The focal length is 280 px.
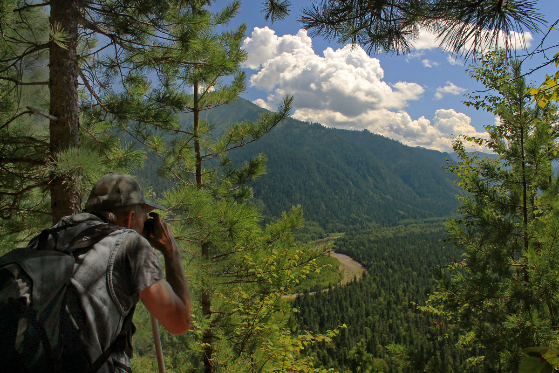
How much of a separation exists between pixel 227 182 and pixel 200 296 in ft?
8.68

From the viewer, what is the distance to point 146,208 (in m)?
1.40

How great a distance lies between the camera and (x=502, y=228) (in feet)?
14.4

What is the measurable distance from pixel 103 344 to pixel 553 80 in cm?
225

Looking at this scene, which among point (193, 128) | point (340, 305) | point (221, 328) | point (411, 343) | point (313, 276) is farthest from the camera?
point (313, 276)

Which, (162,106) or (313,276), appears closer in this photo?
(162,106)

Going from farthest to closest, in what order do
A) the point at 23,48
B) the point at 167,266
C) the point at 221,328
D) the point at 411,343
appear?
the point at 411,343 → the point at 221,328 → the point at 23,48 → the point at 167,266

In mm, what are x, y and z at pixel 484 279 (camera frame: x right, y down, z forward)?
(3322, 1497, 4578)

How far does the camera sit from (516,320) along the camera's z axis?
367 cm

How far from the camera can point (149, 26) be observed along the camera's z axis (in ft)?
10.0

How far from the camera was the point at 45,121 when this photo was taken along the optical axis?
3881 mm

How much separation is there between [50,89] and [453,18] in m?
3.11

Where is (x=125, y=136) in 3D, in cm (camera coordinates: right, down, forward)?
(-243, -79, 444)

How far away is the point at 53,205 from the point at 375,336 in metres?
55.3

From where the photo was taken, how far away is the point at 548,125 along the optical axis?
13.5 ft

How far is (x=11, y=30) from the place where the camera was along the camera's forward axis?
2.82 meters

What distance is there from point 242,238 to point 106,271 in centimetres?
290

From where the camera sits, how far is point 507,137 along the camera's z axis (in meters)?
4.45

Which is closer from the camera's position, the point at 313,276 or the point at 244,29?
the point at 244,29

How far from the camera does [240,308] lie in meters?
3.63

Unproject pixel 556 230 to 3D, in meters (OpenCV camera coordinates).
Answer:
(3.12, 0.49, 3.18)

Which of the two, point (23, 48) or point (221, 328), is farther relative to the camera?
point (221, 328)

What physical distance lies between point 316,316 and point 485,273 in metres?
55.9
